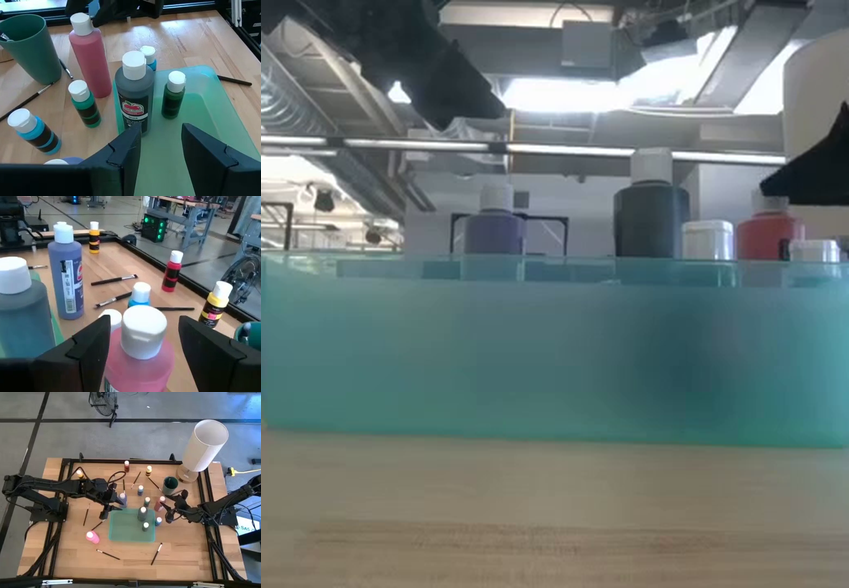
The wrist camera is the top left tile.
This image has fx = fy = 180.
Tell me the sideways offset of the grey bottle at pixel (134, 93) relative to the end effector. Use centimeters. -> left: 2 cm
Advance the TCP 40 cm along its approach direction: would it remain short of the small green bottle at pixel (175, 95)? -> nope
how far ahead of the gripper tips is the grey bottle at pixel (134, 93) along its axis
Use centimeters. -> about 10 cm
Need the left-right offset of the small green bottle at pixel (175, 95) wrt the fingertips. Use centimeters. -> right: 4 cm
